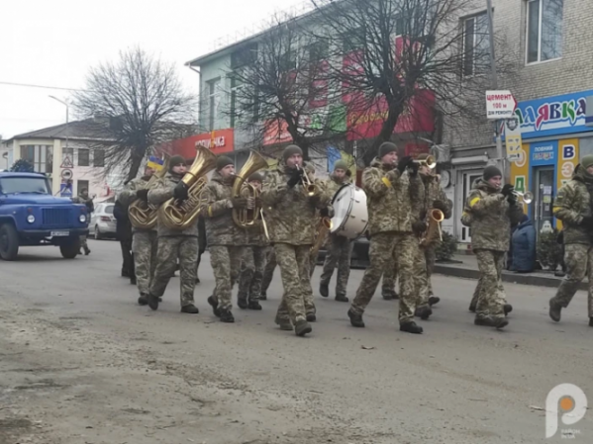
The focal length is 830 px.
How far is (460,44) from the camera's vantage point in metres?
23.0

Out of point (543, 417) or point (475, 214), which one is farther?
point (475, 214)

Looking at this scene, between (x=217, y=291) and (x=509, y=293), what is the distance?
259 inches

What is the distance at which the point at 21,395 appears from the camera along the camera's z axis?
597 centimetres

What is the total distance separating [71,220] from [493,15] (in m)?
13.0

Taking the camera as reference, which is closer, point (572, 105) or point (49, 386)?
point (49, 386)

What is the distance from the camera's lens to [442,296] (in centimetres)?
1345

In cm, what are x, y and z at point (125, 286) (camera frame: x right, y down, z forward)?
(-286, 107, 1390)

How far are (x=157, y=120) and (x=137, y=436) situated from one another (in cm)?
3992

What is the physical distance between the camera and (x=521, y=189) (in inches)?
887

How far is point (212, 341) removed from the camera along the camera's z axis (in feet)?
27.3

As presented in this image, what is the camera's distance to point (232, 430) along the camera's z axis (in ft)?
17.1

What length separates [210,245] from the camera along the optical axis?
32.7ft

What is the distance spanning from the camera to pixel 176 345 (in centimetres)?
809

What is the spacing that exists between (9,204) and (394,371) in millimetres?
15438

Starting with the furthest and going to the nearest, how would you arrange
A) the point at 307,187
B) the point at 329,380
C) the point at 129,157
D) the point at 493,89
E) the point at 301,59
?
the point at 129,157, the point at 301,59, the point at 493,89, the point at 307,187, the point at 329,380

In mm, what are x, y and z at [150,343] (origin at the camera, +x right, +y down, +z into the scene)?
(-1426, 1193, 8163)

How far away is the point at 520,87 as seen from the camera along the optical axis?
22.7 metres

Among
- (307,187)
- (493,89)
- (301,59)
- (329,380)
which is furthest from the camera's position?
(301,59)

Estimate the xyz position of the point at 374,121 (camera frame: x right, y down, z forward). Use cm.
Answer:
(223, -288, 2380)

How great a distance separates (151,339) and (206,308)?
2.69 metres

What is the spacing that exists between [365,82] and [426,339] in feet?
47.1
